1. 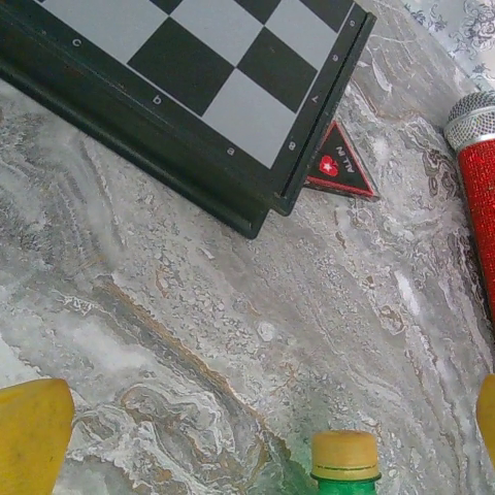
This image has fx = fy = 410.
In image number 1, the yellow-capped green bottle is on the right.
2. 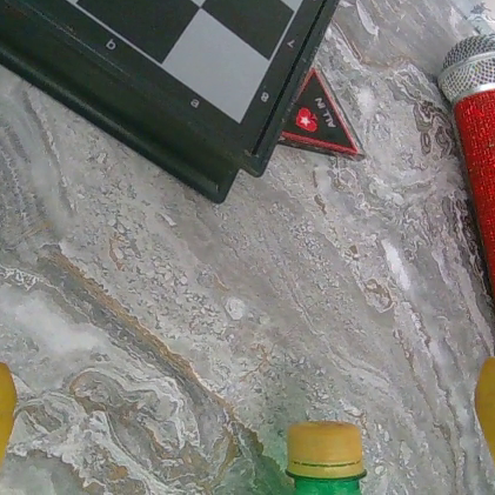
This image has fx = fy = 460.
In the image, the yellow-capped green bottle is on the right.
